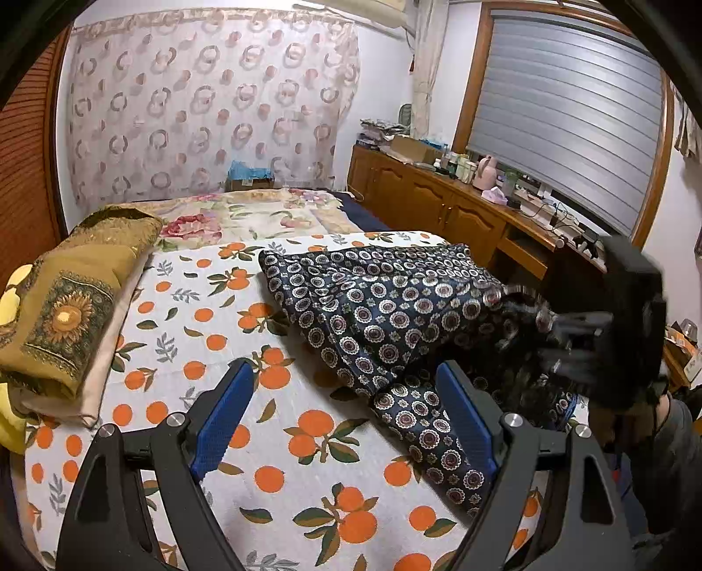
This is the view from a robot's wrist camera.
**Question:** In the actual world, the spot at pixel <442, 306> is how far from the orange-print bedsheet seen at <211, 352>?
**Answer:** about 20.6 centimetres

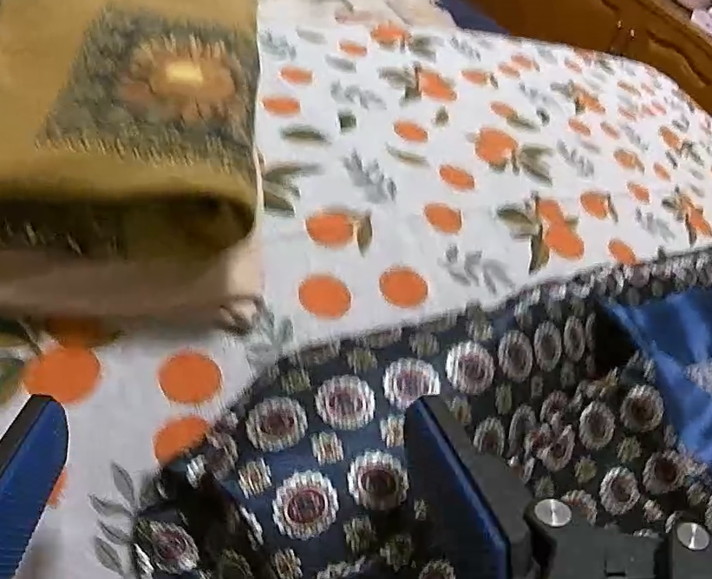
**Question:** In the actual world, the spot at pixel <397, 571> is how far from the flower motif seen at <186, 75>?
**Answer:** about 17.3 centimetres

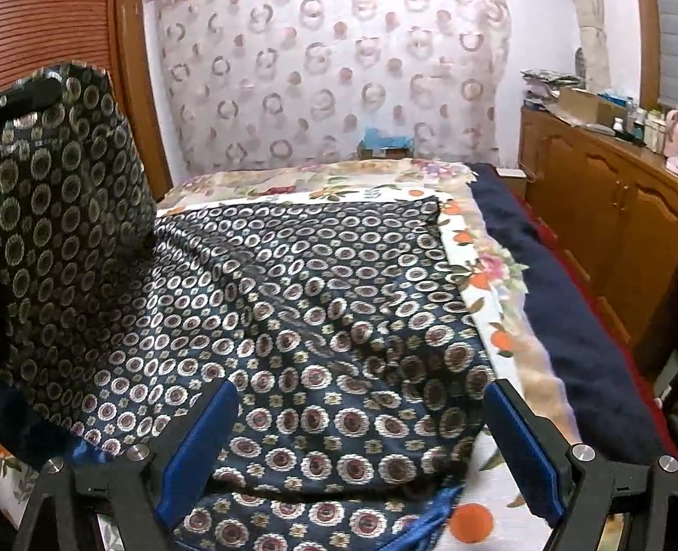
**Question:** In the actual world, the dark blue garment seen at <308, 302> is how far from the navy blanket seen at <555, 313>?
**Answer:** about 55.4 centimetres

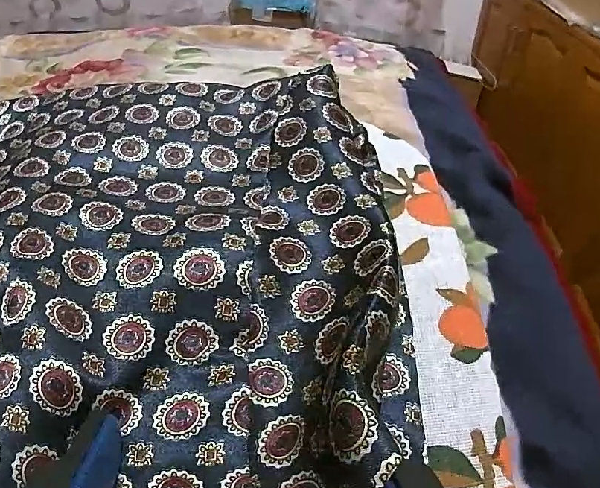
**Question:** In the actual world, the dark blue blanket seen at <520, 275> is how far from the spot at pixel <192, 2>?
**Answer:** about 169.1 centimetres

